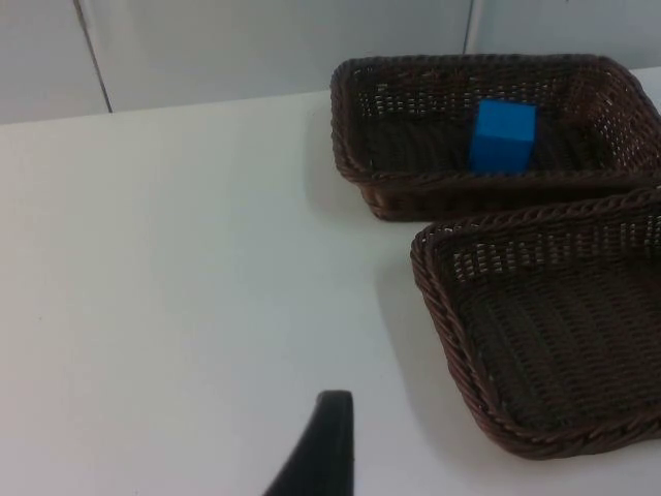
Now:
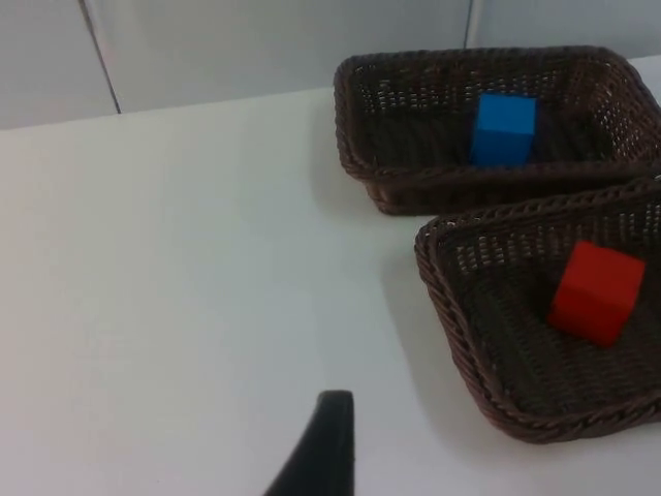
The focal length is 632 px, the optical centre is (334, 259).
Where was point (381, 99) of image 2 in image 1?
[379, 103]
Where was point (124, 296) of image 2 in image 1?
[109, 297]
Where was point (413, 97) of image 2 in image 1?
[411, 102]
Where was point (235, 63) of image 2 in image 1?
[231, 63]
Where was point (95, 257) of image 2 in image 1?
[80, 258]
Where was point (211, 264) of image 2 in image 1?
[200, 266]
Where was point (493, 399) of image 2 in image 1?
[490, 412]
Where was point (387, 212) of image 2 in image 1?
[383, 217]
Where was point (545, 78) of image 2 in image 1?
[545, 85]
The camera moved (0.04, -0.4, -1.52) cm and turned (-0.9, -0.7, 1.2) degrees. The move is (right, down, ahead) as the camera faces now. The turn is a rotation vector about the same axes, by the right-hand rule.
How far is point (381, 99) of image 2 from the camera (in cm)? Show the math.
In image 1: (379, 103)
Lens distortion: small
With the camera's turn undone = (379, 103) rotated by (0.9, 0.7, -1.2) degrees = (384, 91)
Disparity in y = 91 - 99 = -8 px, too small to triangulate
Depth ≈ 65.6 cm
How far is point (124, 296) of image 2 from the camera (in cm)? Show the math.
In image 1: (109, 297)
Lens distortion: small
With the camera's turn undone = (109, 297) rotated by (0.9, 0.7, -1.2) degrees = (119, 292)
Disparity in x = 119 - 124 = -5 px, too small to triangulate
Depth ≈ 53.5 cm
